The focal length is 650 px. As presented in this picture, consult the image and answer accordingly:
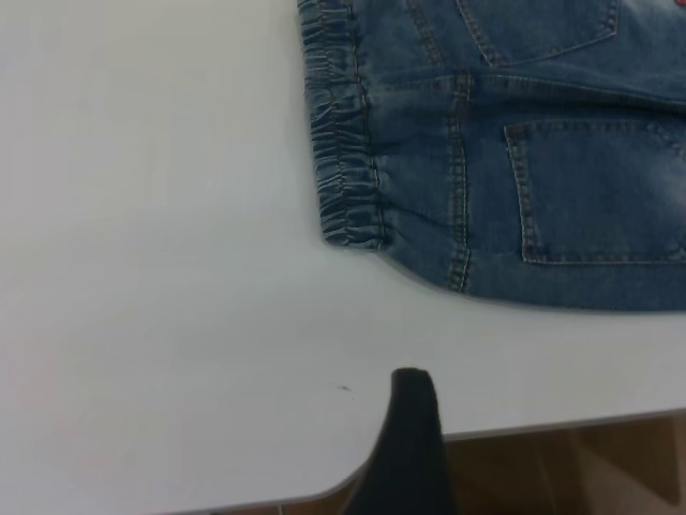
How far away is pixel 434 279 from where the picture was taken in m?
0.44

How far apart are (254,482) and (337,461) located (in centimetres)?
4.9

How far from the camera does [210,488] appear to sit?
1.244ft

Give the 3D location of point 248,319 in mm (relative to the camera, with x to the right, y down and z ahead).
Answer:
(-68, 36, 437)

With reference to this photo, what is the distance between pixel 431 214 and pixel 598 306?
0.411 ft

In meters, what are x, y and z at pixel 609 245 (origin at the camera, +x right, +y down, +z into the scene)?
(0.177, -0.014, 0.452)

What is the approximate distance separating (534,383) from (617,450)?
0.07 metres

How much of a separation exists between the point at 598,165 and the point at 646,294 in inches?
3.94

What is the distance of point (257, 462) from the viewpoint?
38.7 centimetres

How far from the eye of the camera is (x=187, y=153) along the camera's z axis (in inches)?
20.14

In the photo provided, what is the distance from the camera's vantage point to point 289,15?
59.8 centimetres

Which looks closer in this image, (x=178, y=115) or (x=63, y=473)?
(x=63, y=473)

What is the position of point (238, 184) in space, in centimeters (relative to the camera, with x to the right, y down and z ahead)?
(-8.4, -6.1, 49.6)

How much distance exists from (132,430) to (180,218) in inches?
6.19

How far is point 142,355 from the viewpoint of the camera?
1.389ft

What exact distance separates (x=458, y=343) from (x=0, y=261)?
320 mm

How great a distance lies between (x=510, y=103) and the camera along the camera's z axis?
1.631 ft

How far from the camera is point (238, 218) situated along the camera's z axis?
48.0 centimetres

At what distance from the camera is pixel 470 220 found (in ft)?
1.48

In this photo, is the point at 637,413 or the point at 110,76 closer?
the point at 637,413

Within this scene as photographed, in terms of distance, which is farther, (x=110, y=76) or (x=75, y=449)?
(x=110, y=76)
